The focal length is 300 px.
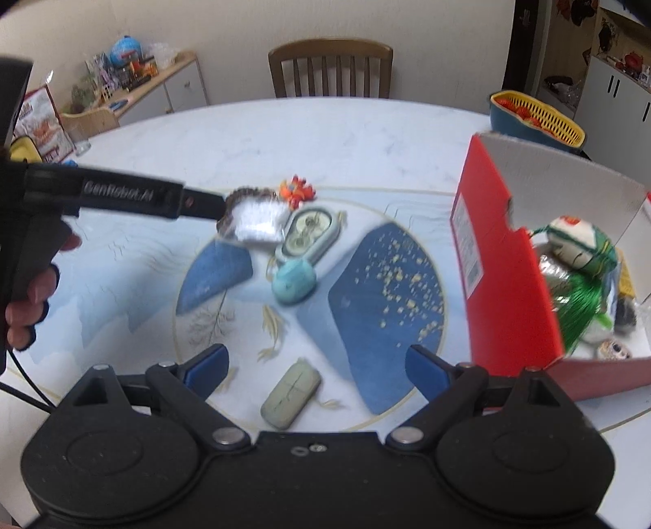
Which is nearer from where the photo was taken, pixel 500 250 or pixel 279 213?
pixel 500 250

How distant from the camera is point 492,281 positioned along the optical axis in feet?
0.638

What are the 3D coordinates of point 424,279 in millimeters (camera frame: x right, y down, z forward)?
(99, 2, 270)

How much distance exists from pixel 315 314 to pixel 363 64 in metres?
1.107

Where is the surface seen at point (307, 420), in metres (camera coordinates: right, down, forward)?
(-0.008, 0.104, 0.204)

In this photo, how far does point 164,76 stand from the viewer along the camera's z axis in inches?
30.93

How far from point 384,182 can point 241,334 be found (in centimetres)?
24.7

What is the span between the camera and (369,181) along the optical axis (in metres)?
0.360

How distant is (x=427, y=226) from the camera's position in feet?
1.018

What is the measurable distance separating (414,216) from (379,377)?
0.185 meters

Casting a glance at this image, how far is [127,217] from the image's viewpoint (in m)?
0.359

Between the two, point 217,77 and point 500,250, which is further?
point 217,77

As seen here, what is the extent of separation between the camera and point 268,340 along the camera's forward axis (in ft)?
0.803

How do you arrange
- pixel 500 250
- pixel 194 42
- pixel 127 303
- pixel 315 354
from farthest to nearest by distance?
pixel 194 42, pixel 127 303, pixel 315 354, pixel 500 250

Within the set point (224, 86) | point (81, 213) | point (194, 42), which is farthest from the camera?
point (224, 86)

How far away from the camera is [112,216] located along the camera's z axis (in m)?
0.367

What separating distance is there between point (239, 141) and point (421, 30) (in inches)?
38.69

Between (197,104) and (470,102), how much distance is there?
3.862ft

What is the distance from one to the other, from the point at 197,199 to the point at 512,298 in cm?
20.9

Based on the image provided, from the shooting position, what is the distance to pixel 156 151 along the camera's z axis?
46.7 centimetres

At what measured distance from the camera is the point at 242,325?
0.835 ft

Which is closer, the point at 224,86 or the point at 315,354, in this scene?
the point at 315,354

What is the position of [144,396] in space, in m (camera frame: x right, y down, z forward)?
(-0.050, 0.034, 0.072)
